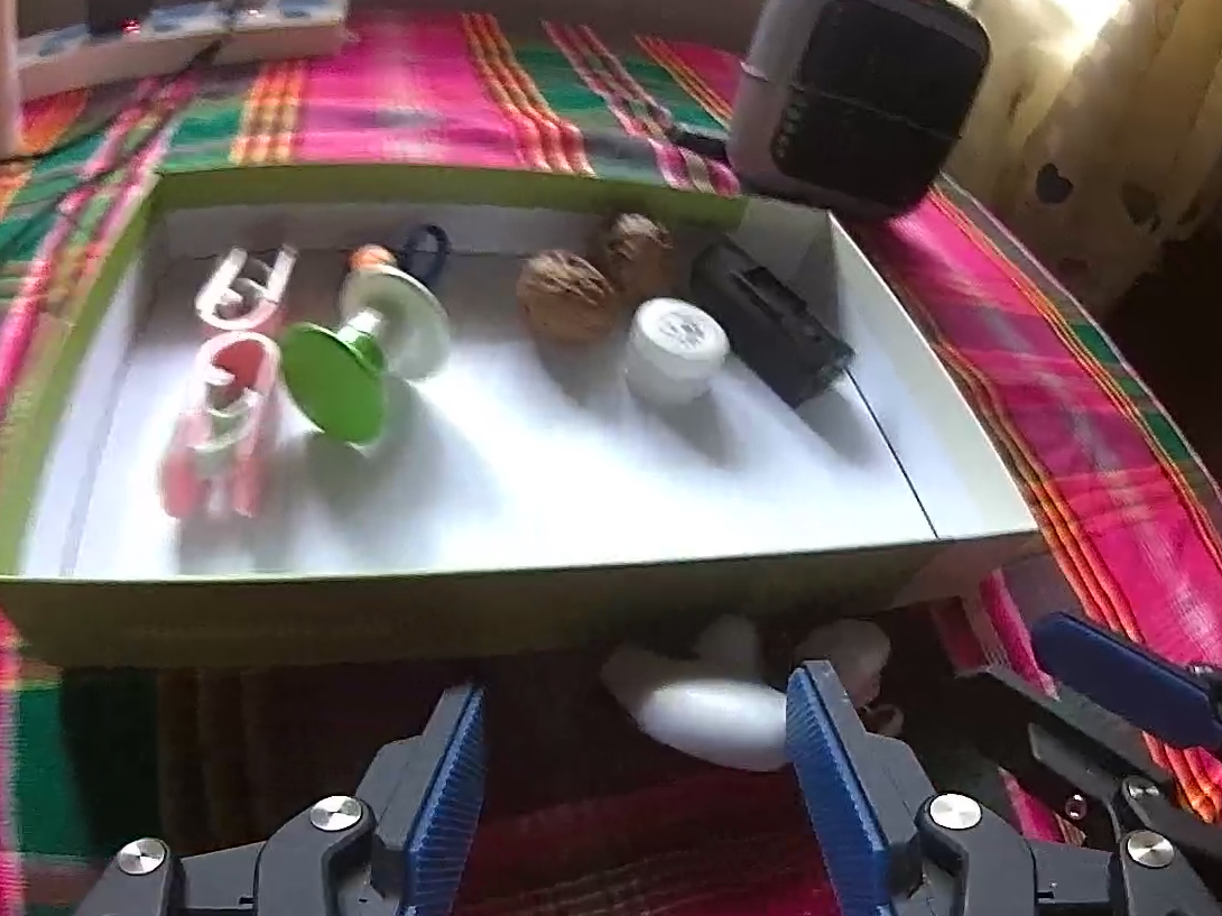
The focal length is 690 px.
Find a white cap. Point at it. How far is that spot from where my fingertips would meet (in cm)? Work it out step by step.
Where the fingertips would meet: pixel (642, 682), depth ~ 13.1 cm
White cap: pixel (676, 354), depth ~ 18.8 cm
Forward = object depth - fingertip depth = 18.8 - 13.1 = 5.7 cm
Right of the fingertips ~ 0.9 cm
Down from the fingertips ~ -7.5 cm
Distance = sqrt(forward**2 + right**2 + down**2) = sqrt(5.7**2 + 0.9**2 + (-7.5)**2) = 9.5 cm
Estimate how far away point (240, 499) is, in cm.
13.2
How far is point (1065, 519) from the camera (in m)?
0.23
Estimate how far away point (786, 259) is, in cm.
25.4
